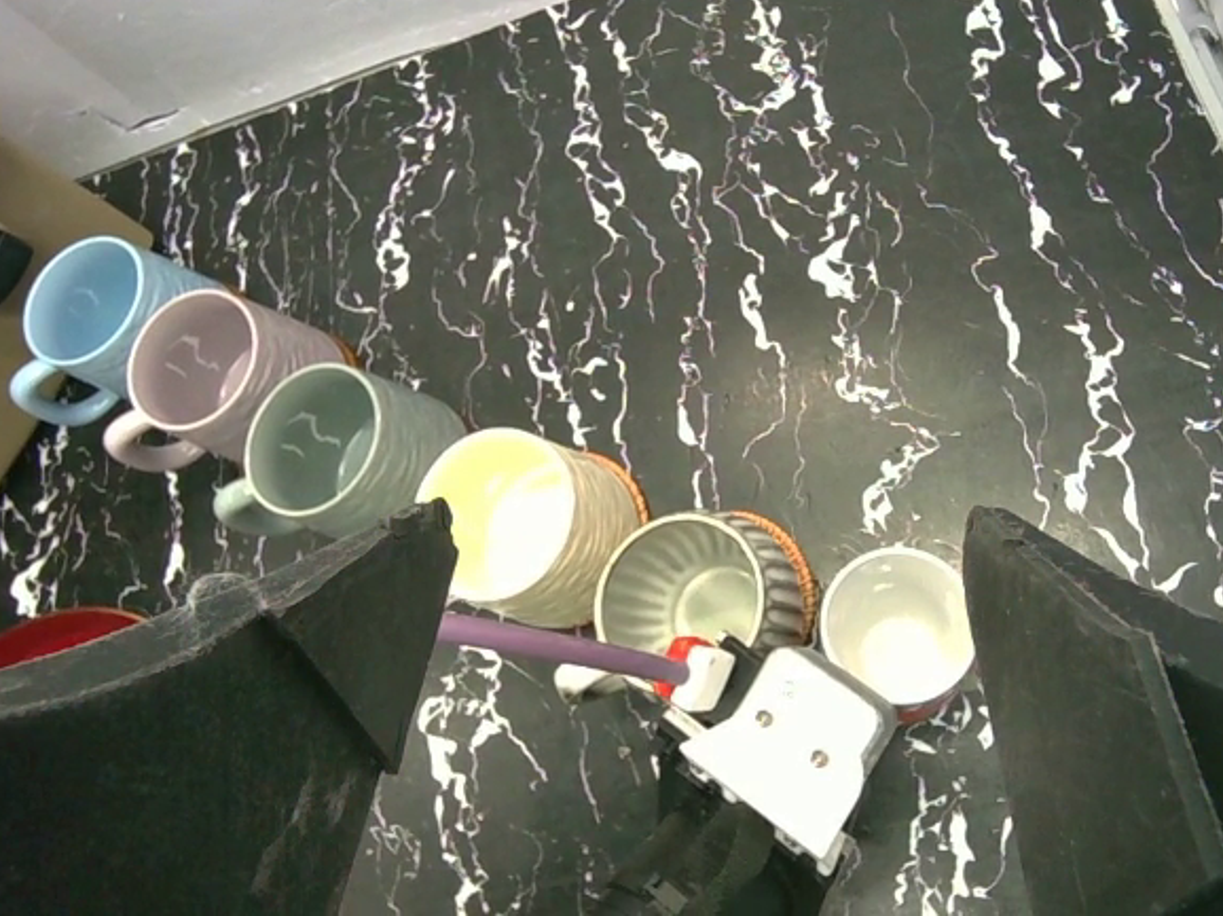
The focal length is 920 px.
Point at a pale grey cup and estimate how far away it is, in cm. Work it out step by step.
Pixel: (307, 455)
Opposite edges: (309, 529), (382, 378)
Span in pixels = sqrt((382 - 309)^2 + (529 - 378)^2) = 168 px
Actual span: about 9.0 cm
Depth = focal length * actual span / span in pixels = 920 * 9.0 / 168 = 49.3 cm
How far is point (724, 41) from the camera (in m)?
0.642
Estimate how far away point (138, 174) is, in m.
0.750
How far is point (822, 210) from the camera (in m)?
0.581
